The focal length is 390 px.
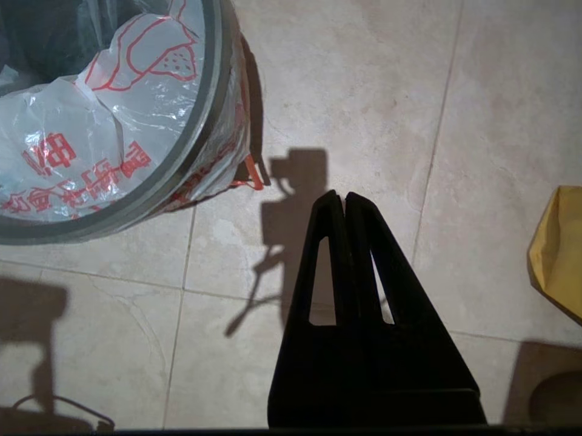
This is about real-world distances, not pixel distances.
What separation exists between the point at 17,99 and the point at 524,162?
1.825 ft

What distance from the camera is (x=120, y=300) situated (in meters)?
0.543

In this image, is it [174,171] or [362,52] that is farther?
[362,52]

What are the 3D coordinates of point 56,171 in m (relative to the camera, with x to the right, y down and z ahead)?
(-0.151, -0.030, 0.259)

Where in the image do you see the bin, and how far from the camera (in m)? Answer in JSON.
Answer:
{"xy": [170, 175], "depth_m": 0.261}

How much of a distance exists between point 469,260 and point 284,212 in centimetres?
26.7

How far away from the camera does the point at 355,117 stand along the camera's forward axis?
1.690 feet

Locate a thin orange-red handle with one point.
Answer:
[251, 174]

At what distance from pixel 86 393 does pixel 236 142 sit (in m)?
0.450

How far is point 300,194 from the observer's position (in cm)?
53.1

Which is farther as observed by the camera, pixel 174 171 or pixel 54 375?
pixel 54 375

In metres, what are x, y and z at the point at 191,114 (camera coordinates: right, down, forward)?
(-0.064, -0.067, 0.256)

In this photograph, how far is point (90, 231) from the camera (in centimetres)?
26.1

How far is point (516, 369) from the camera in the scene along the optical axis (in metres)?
0.542

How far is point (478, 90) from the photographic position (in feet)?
1.661

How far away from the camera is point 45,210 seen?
26.1 cm

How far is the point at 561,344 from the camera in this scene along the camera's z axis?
1.766ft

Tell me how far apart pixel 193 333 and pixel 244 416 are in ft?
0.457
